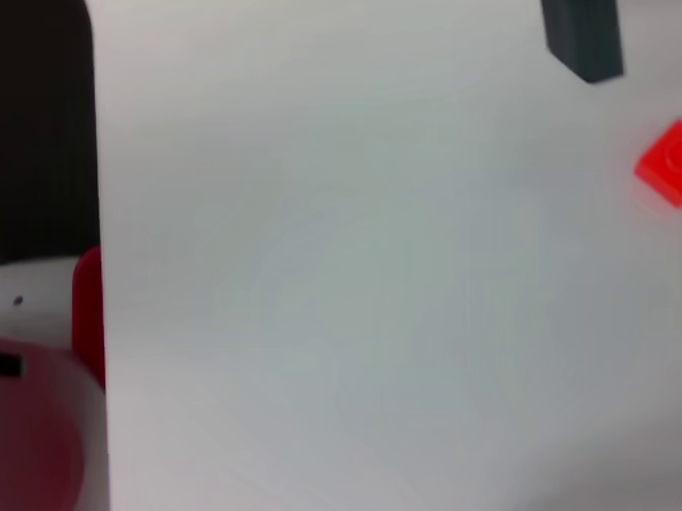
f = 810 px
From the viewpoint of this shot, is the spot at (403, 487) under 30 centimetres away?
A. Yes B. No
A. Yes
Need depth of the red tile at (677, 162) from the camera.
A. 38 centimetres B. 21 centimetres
B. 21 centimetres
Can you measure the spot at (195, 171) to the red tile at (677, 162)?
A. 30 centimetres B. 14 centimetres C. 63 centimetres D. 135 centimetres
B. 14 centimetres
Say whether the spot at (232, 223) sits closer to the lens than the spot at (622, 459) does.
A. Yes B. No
B. No
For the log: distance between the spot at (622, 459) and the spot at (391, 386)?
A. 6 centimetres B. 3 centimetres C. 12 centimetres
A. 6 centimetres
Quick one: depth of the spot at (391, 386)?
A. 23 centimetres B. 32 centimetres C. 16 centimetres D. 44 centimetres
A. 23 centimetres
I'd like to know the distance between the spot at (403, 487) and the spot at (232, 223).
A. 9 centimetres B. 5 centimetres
A. 9 centimetres
